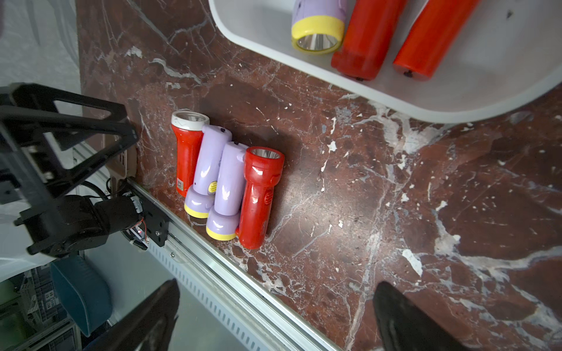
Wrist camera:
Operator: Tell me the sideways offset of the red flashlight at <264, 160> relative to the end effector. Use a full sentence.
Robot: Centering the tool tip on the red flashlight at <264, 160> calls for a sideways translation of 0.012 meters left.
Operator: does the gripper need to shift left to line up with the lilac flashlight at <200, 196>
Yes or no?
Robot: Yes
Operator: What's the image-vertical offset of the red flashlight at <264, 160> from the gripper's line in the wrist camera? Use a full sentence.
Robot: In the gripper's frame, the red flashlight at <264, 160> sits relative to its pointing line, up or down, at 0.009 meters up.
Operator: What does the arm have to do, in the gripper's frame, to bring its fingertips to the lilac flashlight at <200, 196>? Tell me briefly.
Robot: Go 0.104 meters left, 0.058 meters down and 0.170 meters forward.
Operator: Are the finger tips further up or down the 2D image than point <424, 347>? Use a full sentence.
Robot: The finger tips are further up in the 2D image.
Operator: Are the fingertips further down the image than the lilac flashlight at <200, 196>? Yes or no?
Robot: Yes.
